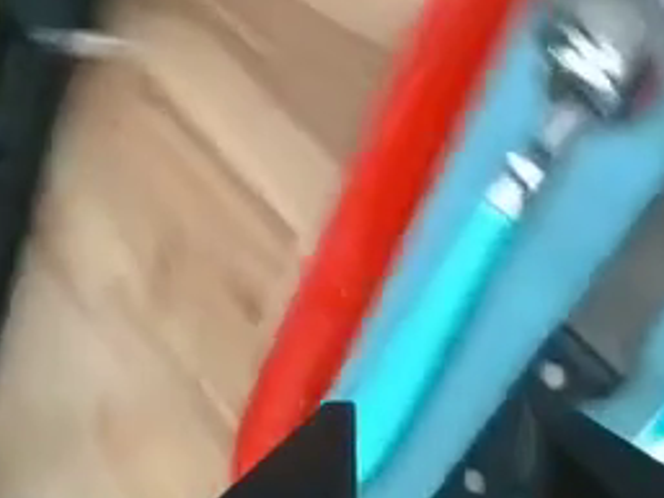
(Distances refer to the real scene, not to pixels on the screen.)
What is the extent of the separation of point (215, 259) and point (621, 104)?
173mm

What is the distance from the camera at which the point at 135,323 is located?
0.36 m

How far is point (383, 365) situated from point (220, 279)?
10.1 cm

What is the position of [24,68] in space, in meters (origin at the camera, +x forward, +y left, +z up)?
(0.398, 0.142, 0.083)

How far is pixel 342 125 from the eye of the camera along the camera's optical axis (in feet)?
0.85

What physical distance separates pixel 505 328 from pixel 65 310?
264 mm

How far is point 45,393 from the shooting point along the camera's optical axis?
0.43 m

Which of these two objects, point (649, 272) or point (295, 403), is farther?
point (295, 403)

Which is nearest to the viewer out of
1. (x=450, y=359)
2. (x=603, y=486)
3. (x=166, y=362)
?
(x=603, y=486)

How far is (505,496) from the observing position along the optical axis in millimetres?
207

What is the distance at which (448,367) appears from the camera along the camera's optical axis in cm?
21.5

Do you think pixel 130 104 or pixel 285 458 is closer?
pixel 285 458

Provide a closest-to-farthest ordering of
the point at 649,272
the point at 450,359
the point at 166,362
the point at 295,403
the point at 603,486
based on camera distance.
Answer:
the point at 603,486
the point at 649,272
the point at 450,359
the point at 295,403
the point at 166,362

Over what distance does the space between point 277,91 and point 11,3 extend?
0.547ft

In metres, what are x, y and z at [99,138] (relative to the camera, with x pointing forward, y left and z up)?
(0.368, 0.100, 0.047)

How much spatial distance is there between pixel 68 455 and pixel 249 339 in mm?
171

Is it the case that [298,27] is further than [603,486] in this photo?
Yes

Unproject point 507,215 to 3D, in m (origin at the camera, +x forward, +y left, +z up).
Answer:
(0.201, -0.042, 0.008)

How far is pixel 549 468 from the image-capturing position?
0.286 feet

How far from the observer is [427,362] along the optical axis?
0.22 metres

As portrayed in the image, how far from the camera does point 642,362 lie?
0.18m

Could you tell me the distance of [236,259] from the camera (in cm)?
30.4
